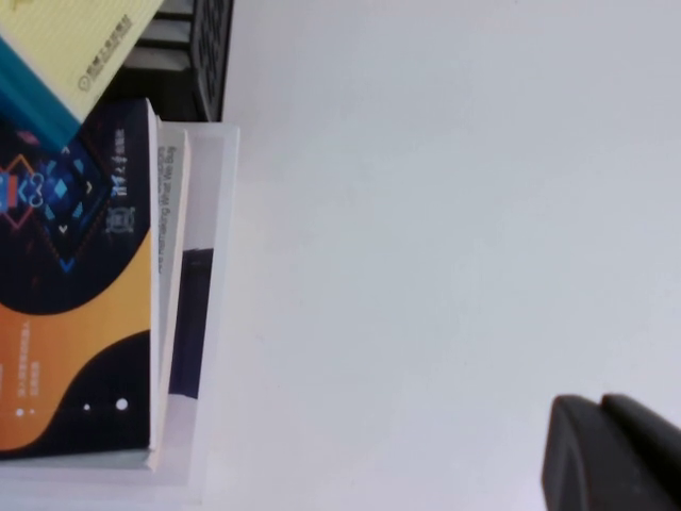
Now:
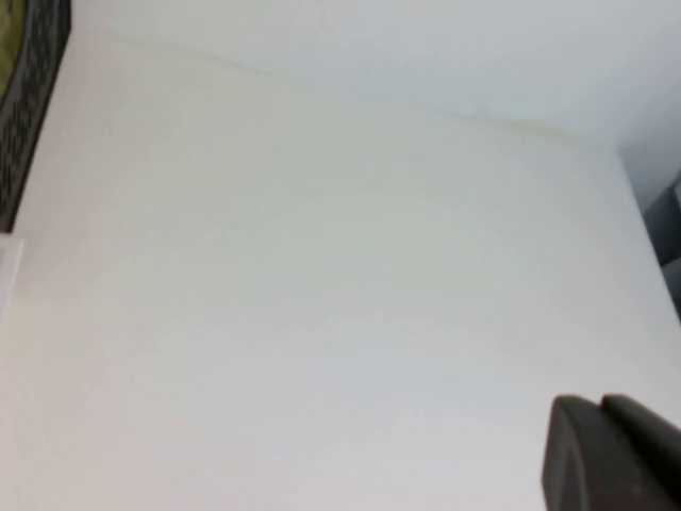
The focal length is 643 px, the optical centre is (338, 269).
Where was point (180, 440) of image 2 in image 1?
[409, 331]
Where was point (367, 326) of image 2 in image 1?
[612, 198]
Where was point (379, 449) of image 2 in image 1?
[629, 343]
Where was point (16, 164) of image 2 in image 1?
[217, 40]
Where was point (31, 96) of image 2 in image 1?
out of view
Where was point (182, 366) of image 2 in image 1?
[404, 253]
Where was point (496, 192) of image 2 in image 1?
out of view
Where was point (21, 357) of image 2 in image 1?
[247, 247]
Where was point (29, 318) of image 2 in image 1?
[249, 207]
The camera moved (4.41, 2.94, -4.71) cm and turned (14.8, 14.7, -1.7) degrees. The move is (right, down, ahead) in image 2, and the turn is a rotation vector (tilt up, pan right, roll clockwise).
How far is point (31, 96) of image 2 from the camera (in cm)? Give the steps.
Same point in image 1: out of view, so can't triangulate
Estimated depth ≈ 47.3 cm
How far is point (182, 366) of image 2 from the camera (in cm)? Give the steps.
Same point in image 1: (404, 253)
Lens distortion: small
With the camera's turn undone = (404, 253) rotated by (-14.8, -14.7, 1.7) degrees = (235, 423)
Parallax in y = 423 - 366 = 57 px
Pixels from centre = 423 - 269 = 154 px
Depth = (focal length · move down - pixels from centre · move ahead) / parallax = (643 · 2.94 - 154 · (-4.71)) / 57 = (1890.42 - (-725.34)) / 57 = 2615.76 / 57 = 45.9 cm
